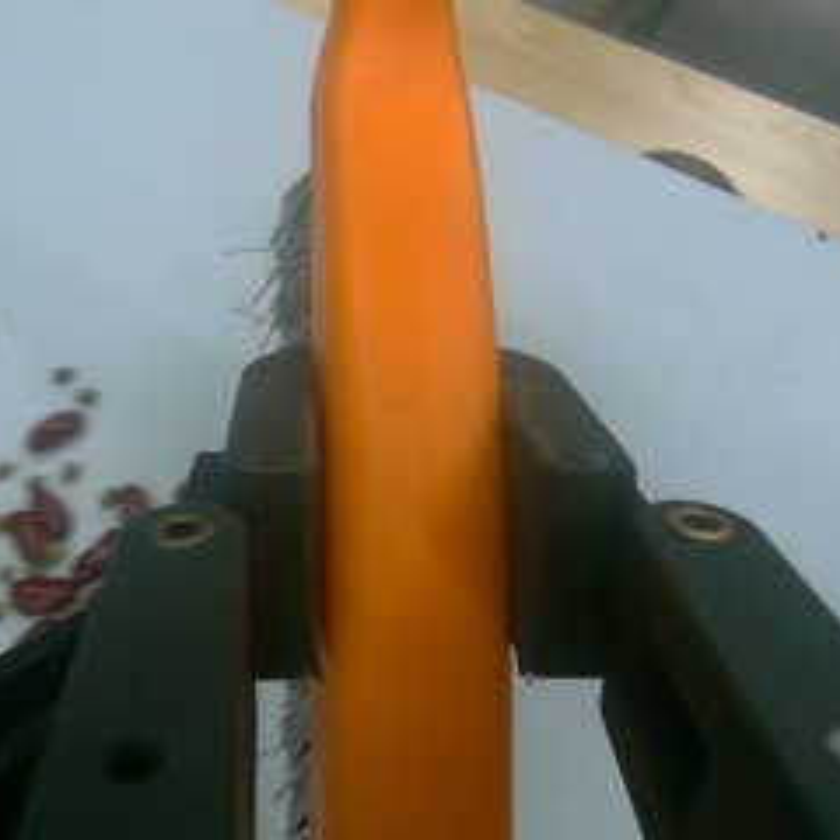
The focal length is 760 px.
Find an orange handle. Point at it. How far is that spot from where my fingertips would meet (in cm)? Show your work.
Where the fingertips would meet: pixel (397, 478), depth ≈ 11.2 cm
Orange handle: pixel (407, 778), depth ≈ 8.2 cm
Forward = object depth - fingertip depth = 8.2 - 11.2 = -3.0 cm
Right of the fingertips ≈ -0.1 cm
Down from the fingertips ≈ 3.0 cm
Straight-line distance = √(forward² + right² + down²) = √((-3.0)² + (-0.1)² + 3.0²) = 4.2 cm
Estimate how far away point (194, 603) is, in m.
0.064
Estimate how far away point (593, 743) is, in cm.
18.0
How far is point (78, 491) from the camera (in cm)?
19.9
